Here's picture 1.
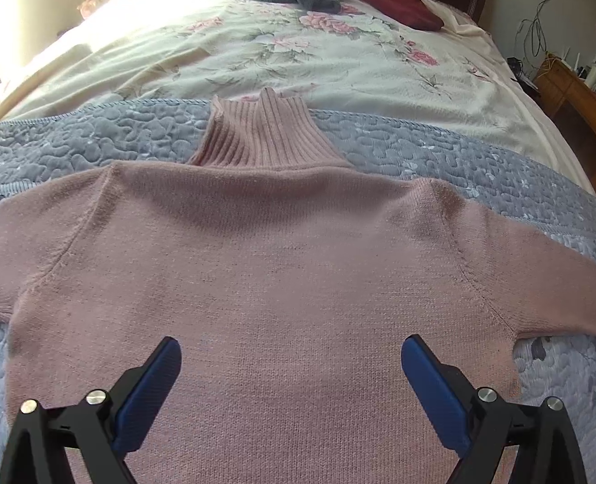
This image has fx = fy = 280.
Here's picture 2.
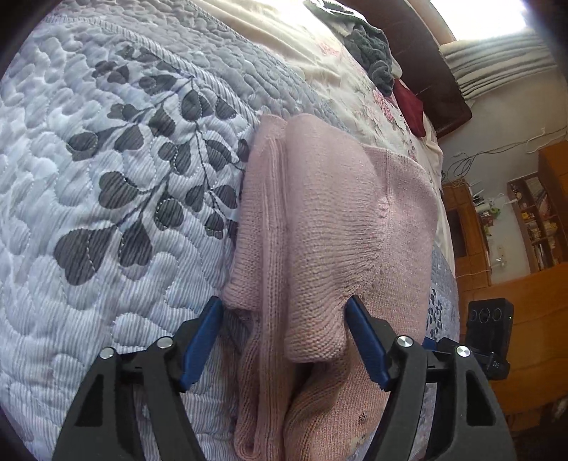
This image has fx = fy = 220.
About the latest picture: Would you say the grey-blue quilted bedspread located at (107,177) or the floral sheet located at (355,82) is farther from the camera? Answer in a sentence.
Of the grey-blue quilted bedspread located at (107,177) and the floral sheet located at (355,82), the more remote from the camera is the floral sheet.
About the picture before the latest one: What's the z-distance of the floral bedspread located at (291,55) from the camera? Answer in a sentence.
In camera coordinates, the floral bedspread located at (291,55) has a depth of 439 millimetres.
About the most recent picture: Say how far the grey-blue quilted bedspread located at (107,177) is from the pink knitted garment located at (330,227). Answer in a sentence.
The 3D distance between the grey-blue quilted bedspread located at (107,177) and the pink knitted garment located at (330,227) comes to 123 millimetres.
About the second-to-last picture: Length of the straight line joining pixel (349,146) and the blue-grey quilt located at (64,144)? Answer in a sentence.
Pixel (349,146) and the blue-grey quilt located at (64,144) sit about 366 millimetres from each other.
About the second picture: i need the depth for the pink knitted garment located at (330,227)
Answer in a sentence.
From the look of it, the pink knitted garment located at (330,227) is 116 millimetres from the camera.
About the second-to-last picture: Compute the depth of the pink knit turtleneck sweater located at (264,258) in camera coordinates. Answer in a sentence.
Relative to the camera, the pink knit turtleneck sweater located at (264,258) sits at a depth of 227 millimetres.
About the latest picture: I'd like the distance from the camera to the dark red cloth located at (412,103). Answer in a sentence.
Along the camera's viewing axis, the dark red cloth located at (412,103) is 877 millimetres out.
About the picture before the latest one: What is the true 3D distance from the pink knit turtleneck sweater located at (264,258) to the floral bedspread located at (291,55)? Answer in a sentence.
distance from the pink knit turtleneck sweater located at (264,258) to the floral bedspread located at (291,55) is roughly 425 millimetres
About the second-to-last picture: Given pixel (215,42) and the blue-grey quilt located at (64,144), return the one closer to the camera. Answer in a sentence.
Of pixel (215,42) and the blue-grey quilt located at (64,144), the shallower in depth is the blue-grey quilt located at (64,144).
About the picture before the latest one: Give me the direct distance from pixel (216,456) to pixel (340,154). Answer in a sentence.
The distance separating pixel (216,456) and pixel (340,154) is roughly 303 millimetres.
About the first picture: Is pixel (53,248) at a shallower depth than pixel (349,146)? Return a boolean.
True
